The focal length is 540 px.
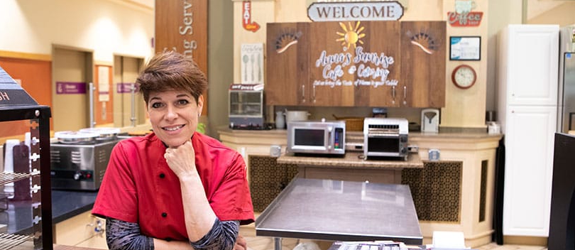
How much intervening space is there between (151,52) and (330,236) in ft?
30.9

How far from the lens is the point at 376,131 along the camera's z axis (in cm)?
483

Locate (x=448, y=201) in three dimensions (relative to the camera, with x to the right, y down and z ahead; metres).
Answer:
(1.56, 0.74, 5.25)

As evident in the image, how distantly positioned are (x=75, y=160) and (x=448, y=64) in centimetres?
382

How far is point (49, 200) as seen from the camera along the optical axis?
1656 mm

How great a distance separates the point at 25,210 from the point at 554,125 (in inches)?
179

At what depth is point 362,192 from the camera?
3432 millimetres

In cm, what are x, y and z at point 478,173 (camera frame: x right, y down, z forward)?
(182, 46, 513)

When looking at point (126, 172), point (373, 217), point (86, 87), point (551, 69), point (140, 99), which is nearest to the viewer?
point (126, 172)

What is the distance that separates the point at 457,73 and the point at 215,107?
2.73 m

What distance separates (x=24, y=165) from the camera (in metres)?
1.87

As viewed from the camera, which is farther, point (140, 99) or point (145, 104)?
point (140, 99)

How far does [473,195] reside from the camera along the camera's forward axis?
515cm

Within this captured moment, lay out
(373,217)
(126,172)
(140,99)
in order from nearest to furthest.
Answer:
1. (126,172)
2. (373,217)
3. (140,99)

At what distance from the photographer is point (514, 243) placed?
5.36 metres

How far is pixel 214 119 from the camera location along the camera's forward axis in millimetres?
6355

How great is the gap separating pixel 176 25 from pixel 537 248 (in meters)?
4.47

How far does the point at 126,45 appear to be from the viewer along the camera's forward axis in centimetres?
1001

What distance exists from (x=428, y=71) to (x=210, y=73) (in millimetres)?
2508

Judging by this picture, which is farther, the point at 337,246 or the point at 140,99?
the point at 140,99

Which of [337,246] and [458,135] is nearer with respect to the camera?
[337,246]

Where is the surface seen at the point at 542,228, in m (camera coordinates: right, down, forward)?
(2.43, 0.98, 5.15)

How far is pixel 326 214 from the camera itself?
9.33 feet
